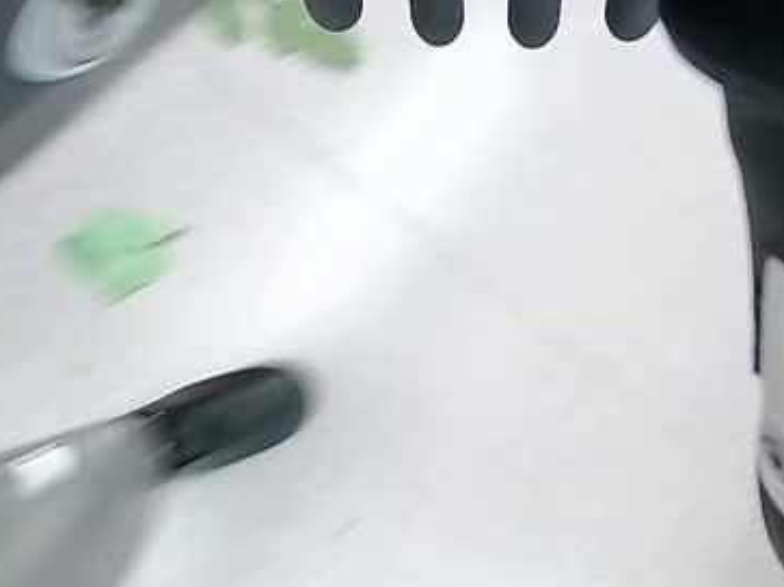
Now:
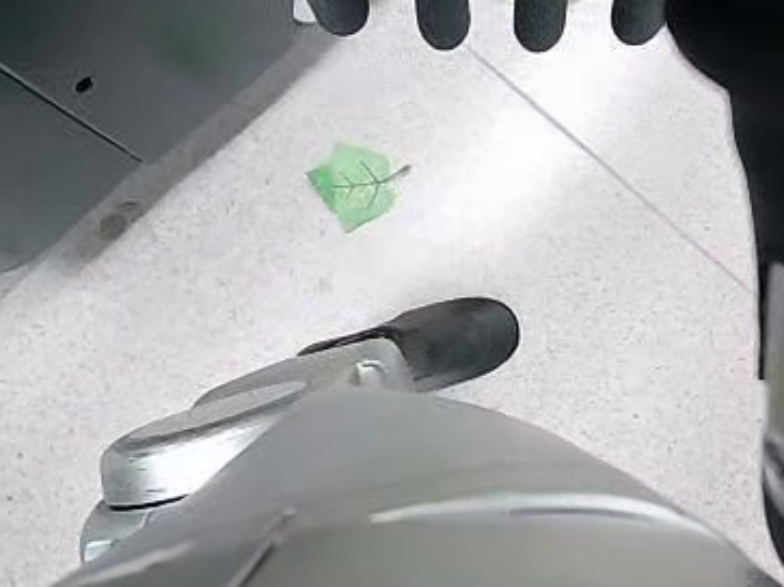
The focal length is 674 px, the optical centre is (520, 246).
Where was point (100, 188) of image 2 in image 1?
out of view
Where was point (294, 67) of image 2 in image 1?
[40, 126]
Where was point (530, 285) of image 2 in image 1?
[324, 346]
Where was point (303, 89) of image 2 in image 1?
[55, 149]
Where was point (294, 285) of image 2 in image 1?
[44, 370]
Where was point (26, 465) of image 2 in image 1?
out of view
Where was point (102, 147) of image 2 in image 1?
out of view
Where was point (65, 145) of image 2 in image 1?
out of view
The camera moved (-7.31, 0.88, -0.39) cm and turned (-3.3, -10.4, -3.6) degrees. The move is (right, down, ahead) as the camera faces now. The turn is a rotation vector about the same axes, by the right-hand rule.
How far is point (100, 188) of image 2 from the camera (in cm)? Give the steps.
Same point in image 1: out of view, so can't triangulate
Depth ~ 47.9 cm
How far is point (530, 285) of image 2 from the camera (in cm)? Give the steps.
Same point in image 1: (324, 346)
Lens distortion: small
With the camera's turn undone = (324, 346) rotated by (3.3, 10.4, 3.6) degrees = (448, 296)
Shift in x = 448 - 530 = -82 px
Pixels from centre = 448 - 520 = -72 px
Depth = (focal length * move right - pixels from centre * move ahead) / shift = (674 * (-7.31) - (-72) * (-0.39)) / (-82) = (-4926.94 - 28.08) / (-82) = -4955.02 / (-82) = 60.4 cm
